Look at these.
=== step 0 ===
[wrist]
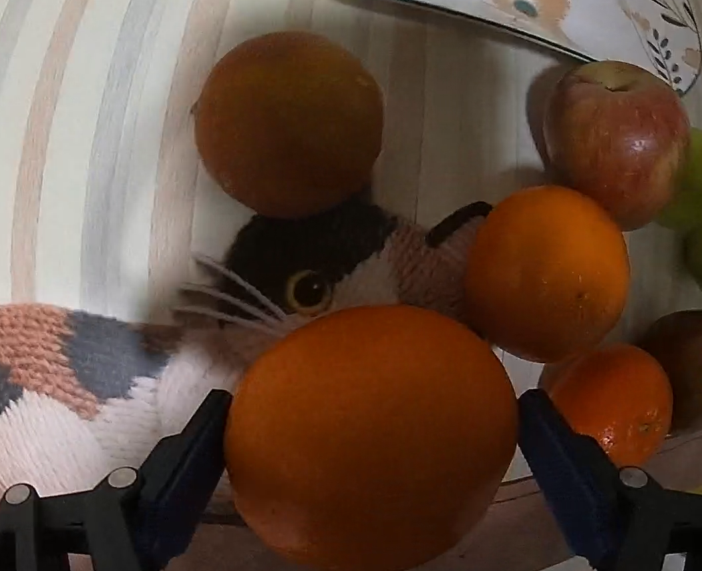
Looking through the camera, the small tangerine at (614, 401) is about four inches away.
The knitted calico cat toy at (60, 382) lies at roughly four inches from the camera.
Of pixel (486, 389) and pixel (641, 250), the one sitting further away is pixel (641, 250).
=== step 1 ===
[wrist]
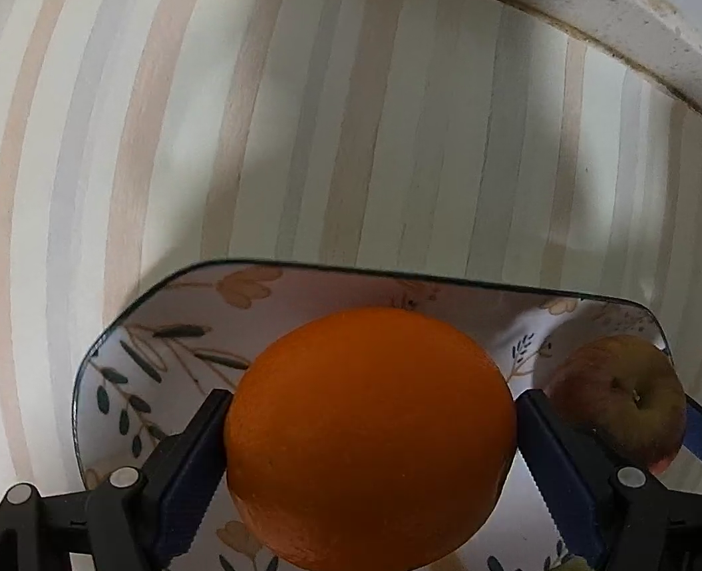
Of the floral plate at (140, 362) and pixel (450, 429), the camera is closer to pixel (450, 429).
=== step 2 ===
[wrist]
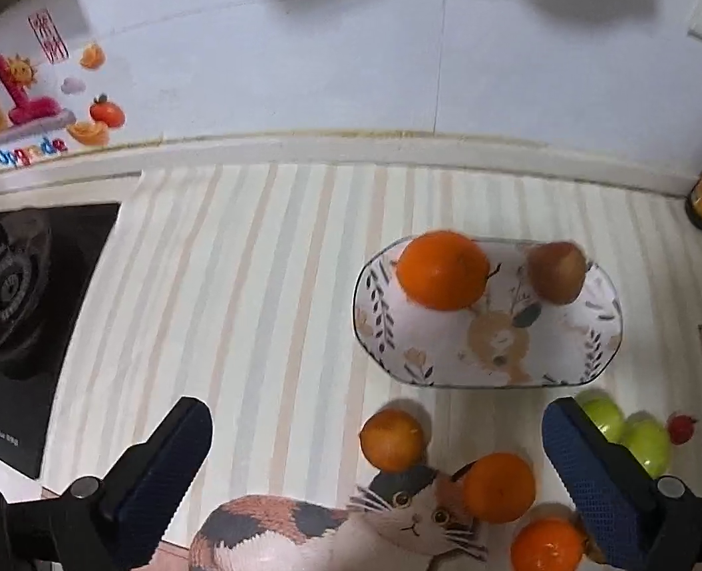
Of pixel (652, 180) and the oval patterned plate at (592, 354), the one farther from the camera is pixel (652, 180).
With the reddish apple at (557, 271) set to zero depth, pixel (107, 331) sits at three inches.
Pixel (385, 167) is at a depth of twenty inches.
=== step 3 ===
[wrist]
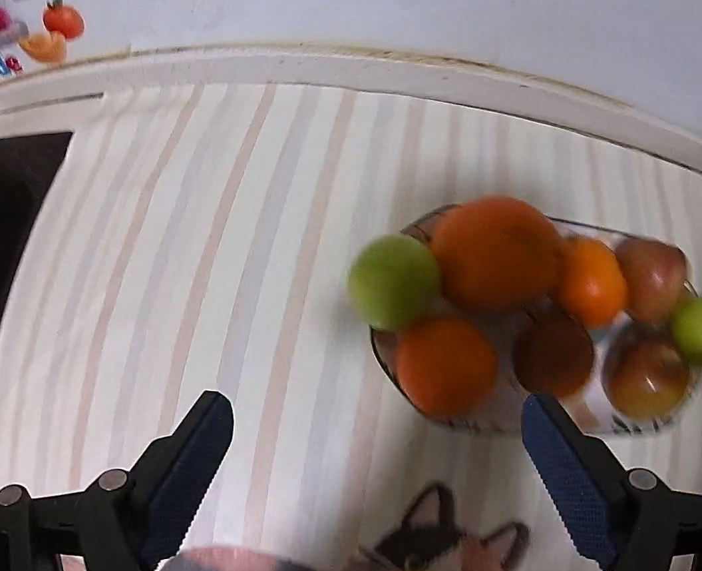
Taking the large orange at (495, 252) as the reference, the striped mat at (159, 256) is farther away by four inches.
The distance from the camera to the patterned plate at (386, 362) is ten inches.
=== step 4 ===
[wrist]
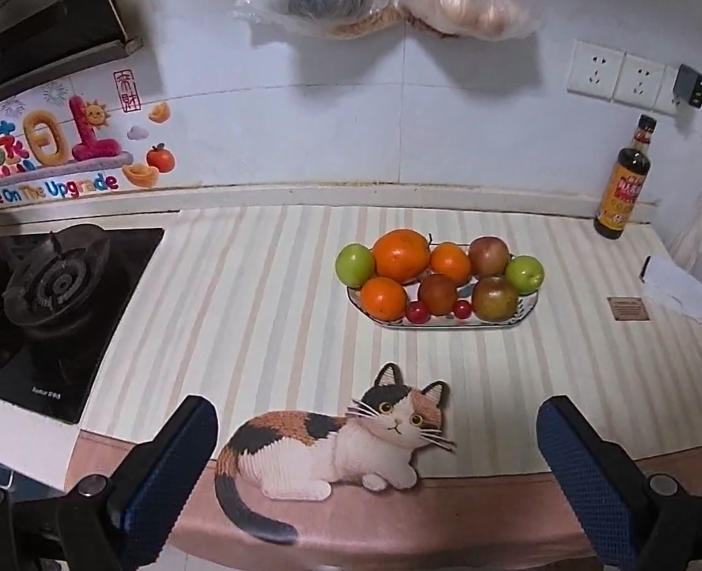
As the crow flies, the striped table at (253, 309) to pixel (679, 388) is twenty-five inches.
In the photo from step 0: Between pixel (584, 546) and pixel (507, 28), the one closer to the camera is pixel (584, 546).
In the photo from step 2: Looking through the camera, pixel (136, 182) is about twenty-one inches away.
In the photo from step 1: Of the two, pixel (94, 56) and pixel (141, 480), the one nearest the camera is pixel (141, 480).
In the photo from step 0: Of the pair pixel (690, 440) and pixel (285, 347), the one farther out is pixel (690, 440).
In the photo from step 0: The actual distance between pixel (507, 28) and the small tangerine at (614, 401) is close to five inches.
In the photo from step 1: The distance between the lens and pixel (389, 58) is five inches.
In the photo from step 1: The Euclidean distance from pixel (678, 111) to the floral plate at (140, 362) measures twelve inches.
